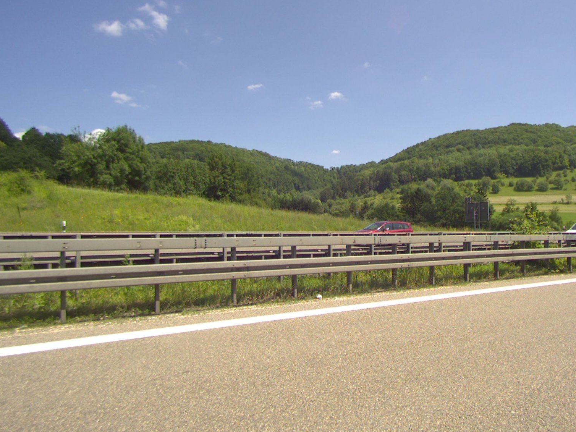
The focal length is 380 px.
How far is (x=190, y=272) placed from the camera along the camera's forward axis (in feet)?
21.2

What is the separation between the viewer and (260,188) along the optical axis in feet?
252

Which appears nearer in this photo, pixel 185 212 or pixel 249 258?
pixel 249 258

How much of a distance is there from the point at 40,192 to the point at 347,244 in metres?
27.6

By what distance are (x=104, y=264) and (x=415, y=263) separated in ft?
21.1

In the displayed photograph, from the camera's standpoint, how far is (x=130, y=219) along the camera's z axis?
27078 mm

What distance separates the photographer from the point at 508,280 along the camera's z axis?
29.3ft

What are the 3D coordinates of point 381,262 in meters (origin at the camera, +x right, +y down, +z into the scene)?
(2.08, 1.01, 8.28)

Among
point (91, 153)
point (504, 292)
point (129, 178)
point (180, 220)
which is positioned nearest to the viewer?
point (504, 292)

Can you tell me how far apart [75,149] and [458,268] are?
52340 mm

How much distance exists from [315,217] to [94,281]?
1156 inches

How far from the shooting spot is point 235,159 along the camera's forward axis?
65.4m

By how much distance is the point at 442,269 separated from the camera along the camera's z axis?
9.64 m

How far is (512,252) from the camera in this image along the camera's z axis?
10.5 m

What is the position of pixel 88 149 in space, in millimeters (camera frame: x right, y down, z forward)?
(-25051, -8082, 49261)

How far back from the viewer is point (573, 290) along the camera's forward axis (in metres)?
7.84

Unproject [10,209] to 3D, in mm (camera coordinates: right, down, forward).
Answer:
(-17887, -408, 25542)

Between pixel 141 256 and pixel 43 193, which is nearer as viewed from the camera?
pixel 141 256

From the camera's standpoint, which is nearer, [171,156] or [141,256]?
[141,256]

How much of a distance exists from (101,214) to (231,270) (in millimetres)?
23558

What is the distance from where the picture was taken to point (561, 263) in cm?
1239

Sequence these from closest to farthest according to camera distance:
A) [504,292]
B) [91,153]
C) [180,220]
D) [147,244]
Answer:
[147,244] < [504,292] < [180,220] < [91,153]

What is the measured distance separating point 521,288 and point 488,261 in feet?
12.3
